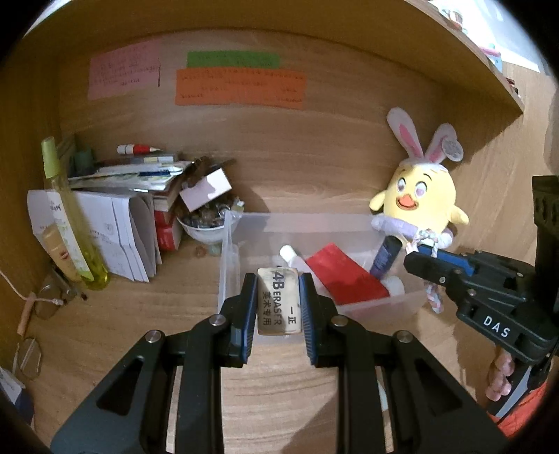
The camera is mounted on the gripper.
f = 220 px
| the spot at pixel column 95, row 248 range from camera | 8.6 in |
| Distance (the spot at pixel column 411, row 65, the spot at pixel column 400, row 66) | 0.9 in |
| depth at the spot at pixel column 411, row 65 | 10.1 in |
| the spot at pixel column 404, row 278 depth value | 10.9 in |
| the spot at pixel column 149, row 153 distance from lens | 11.3 in |
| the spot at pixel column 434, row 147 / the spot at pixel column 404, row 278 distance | 10.6 in |
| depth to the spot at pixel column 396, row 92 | 12.2 in |
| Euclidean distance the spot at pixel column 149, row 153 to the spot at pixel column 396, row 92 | 18.0 in |
